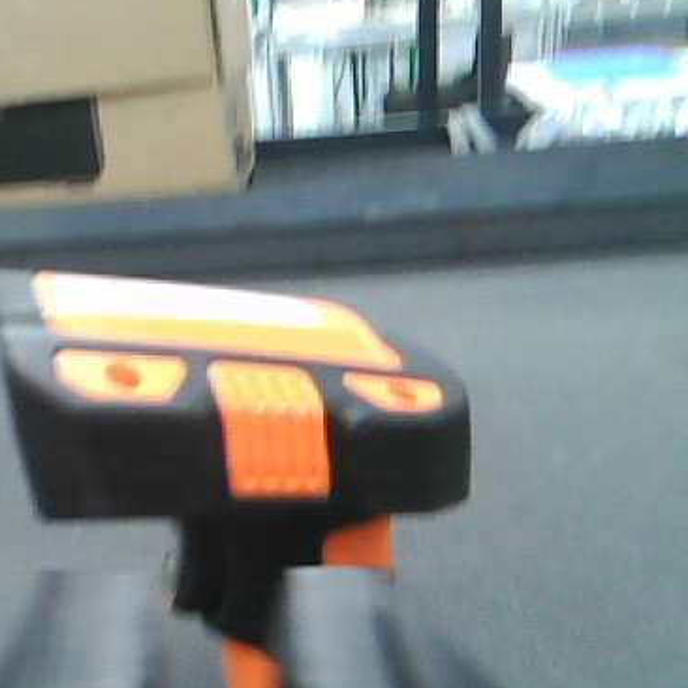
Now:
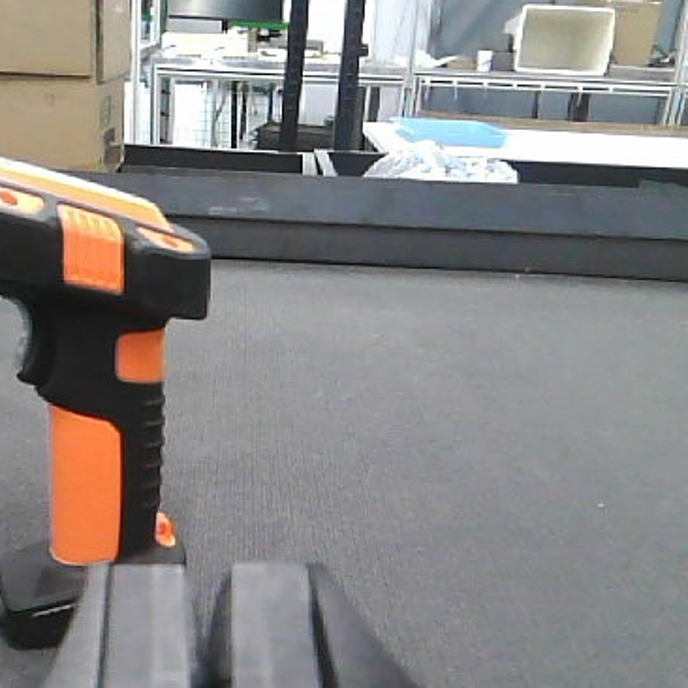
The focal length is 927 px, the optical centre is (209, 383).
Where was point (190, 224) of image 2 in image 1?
[344, 234]
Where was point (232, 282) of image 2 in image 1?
[403, 301]
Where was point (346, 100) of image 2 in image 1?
[491, 56]
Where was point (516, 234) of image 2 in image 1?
out of view
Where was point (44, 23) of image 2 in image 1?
[152, 26]
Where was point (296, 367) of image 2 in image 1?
[515, 417]
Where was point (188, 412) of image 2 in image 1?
hidden
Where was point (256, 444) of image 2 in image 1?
[491, 550]
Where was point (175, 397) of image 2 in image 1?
hidden
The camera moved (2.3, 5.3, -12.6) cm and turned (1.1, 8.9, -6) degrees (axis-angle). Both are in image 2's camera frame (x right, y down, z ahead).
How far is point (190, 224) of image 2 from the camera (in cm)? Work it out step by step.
Match in image 1: (344, 234)
Lens distortion: small
Without the rotation = (344, 234) rotated by (-1.1, -8.9, 6) degrees = (213, 261)
Parallax in y = 261 - 224 = 37 px
Pixels from centre = 261 - 383 = -122 px
Depth = (focal length * move down - pixels from centre * move ahead) / parallax = (927 * 5.3 - (-122) * (-12.6)) / 37 = (4913.1 - 1537.2) / 37 = 3375.9 / 37 = 91.2 cm
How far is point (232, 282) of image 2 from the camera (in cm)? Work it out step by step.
Match in image 1: (403, 301)
Lens distortion: small
Without the rotation = (403, 301) rotated by (-1.1, -8.9, 6) degrees = (263, 333)
Parallax in y = 333 - 282 = 51 px
Pixels from centre = 333 - 383 = -50 px
Depth = (focal length * move down - pixels from centre * move ahead) / parallax = (927 * 5.3 - (-50) * (-12.6)) / 51 = (4913.1 - 630) / 51 = 4283.1 / 51 = 84.0 cm
